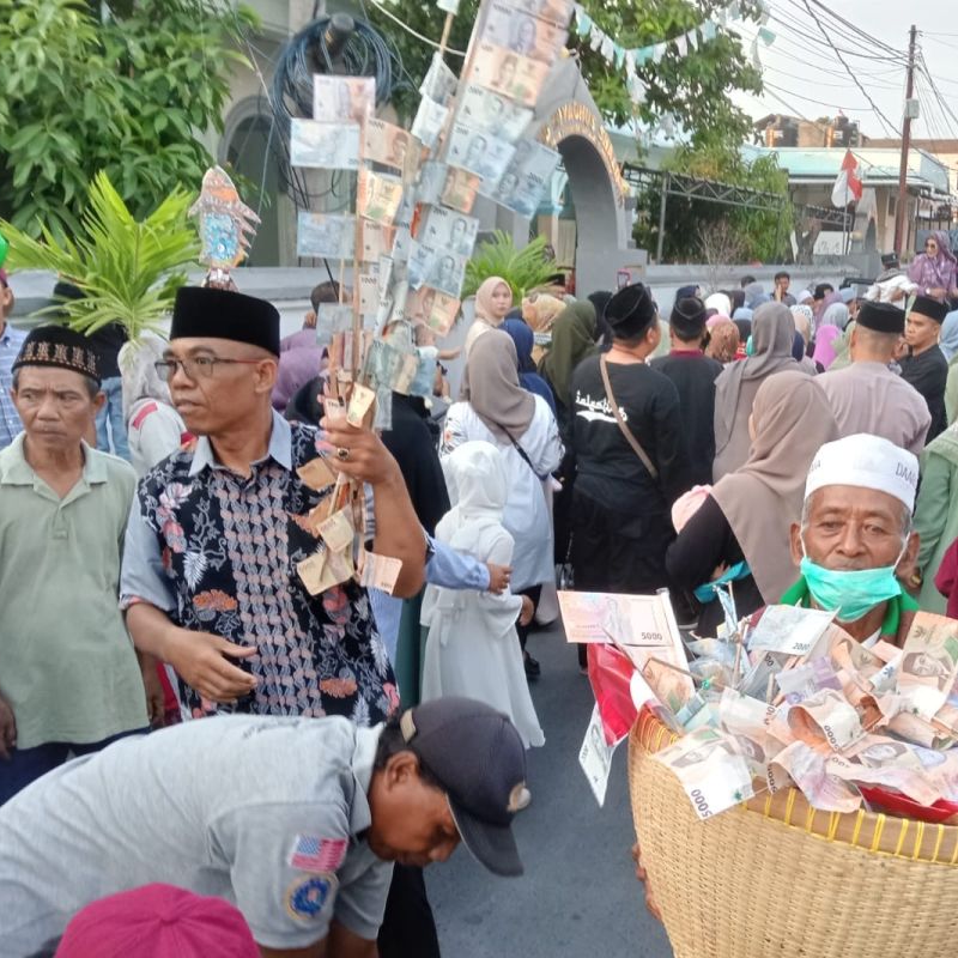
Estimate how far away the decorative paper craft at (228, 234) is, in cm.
323.4
